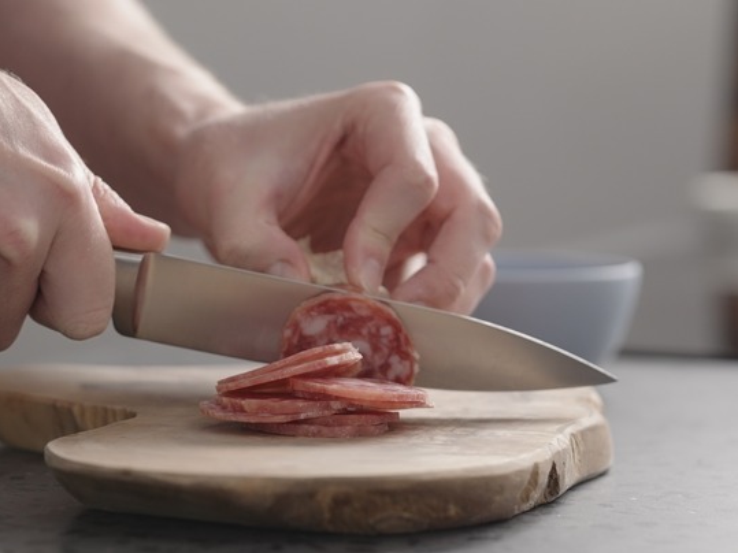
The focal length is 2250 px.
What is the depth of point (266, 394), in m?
0.918
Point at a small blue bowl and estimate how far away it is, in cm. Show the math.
Pixel: (566, 299)
Endpoints: (492, 288), (635, 308)
Size in pixels = √((635 − 492)² + (308 − 288)²) = 144 px
True size ≈ 7.4 cm
Depth = focal length × true size / size in pixels = 2250 × 7.4 / 144 = 115.6 cm
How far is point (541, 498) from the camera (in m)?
0.872
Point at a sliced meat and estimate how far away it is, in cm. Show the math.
Pixel: (297, 367)
Endpoints: (217, 386), (360, 353)
Size in pixels = √((360 − 217)² + (386 − 353)²) = 147 px
True size ≈ 6.0 cm
Depth = focal length × true size / size in pixels = 2250 × 6.0 / 147 = 91.8 cm
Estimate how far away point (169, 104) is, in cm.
120.2
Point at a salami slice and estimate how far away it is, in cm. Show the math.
Pixel: (321, 430)
Endpoints: (245, 426), (386, 431)
Size in pixels = √((386 − 245)² + (431 − 426)²) = 141 px
True size ≈ 5.7 cm
Depth = focal length × true size / size in pixels = 2250 × 5.7 / 141 = 91.0 cm
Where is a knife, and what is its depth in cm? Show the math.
Pixel: (270, 304)
Endpoints: (118, 288), (615, 378)
Size in pixels = √((615 − 118)² + (378 − 288)²) = 505 px
True size ≈ 22.2 cm
Depth = focal length × true size / size in pixels = 2250 × 22.2 / 505 = 98.9 cm
